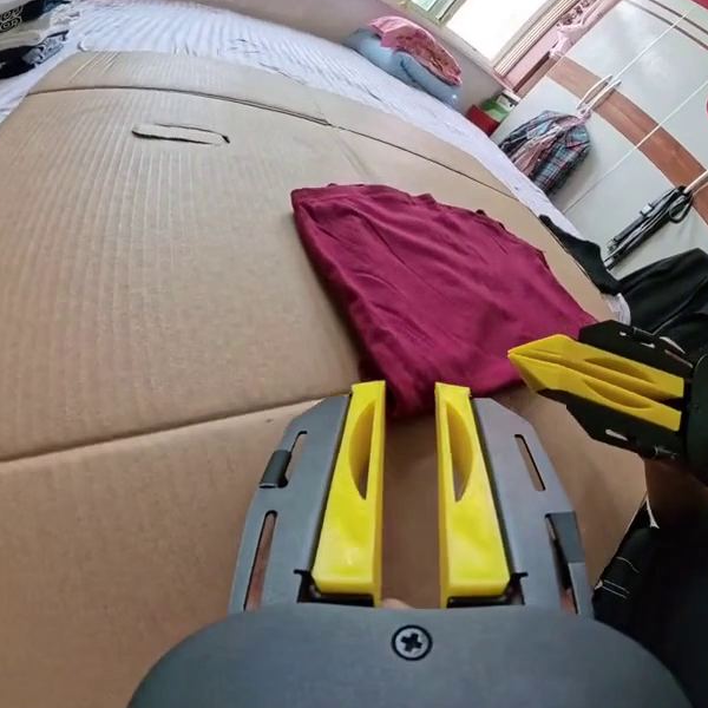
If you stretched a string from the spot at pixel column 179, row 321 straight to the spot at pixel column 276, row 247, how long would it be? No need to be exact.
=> Around 7 inches
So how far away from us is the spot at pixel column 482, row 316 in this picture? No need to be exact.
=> Around 21 inches
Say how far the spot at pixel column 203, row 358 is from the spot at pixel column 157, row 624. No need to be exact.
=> Around 9 inches
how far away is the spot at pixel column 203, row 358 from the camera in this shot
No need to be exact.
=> Around 12 inches
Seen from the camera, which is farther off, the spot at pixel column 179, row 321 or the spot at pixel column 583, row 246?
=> The spot at pixel column 583, row 246
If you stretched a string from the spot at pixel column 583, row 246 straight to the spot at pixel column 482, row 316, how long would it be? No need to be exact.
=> Around 73 inches
